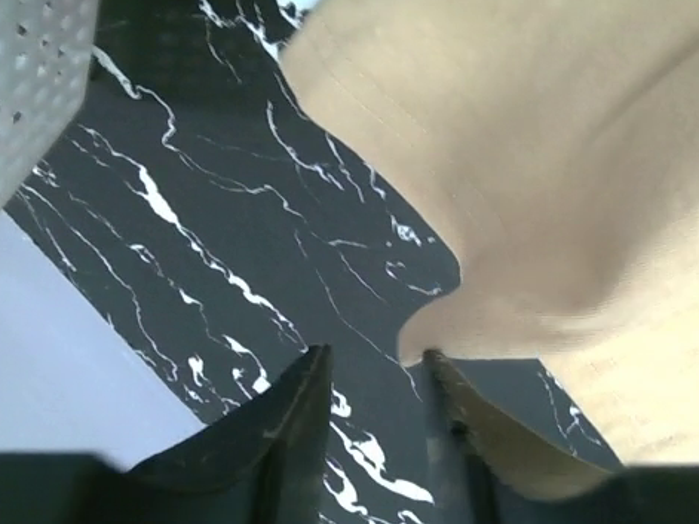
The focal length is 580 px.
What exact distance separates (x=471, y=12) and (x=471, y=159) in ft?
0.141

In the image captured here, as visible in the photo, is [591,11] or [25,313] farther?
[25,313]

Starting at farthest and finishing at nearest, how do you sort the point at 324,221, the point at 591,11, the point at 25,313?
the point at 25,313, the point at 324,221, the point at 591,11

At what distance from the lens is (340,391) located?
27.0cm

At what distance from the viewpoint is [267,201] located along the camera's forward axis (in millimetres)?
237

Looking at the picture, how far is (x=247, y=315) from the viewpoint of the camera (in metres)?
0.278

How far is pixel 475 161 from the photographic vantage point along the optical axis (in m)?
0.184

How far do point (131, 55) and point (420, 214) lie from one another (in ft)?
0.437

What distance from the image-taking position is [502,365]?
21.5cm

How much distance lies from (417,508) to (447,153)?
187 mm

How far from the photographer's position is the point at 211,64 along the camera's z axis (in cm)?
21.9

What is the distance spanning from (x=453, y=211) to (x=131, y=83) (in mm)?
144

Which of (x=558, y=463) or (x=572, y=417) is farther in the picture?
(x=572, y=417)

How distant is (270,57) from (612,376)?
0.162 m

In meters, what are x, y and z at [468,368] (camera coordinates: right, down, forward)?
(0.047, 0.042, 0.224)

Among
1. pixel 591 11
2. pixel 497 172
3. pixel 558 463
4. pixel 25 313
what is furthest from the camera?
pixel 25 313

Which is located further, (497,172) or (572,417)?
(572,417)

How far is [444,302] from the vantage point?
209 mm

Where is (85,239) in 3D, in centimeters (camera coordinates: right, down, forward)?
(-14.0, -1.2, 31.6)

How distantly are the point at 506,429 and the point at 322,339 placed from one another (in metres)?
0.174

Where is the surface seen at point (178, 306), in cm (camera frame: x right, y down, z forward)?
(-8.8, 2.3, 30.2)

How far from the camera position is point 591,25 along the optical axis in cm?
14.9

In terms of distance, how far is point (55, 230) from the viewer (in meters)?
0.325
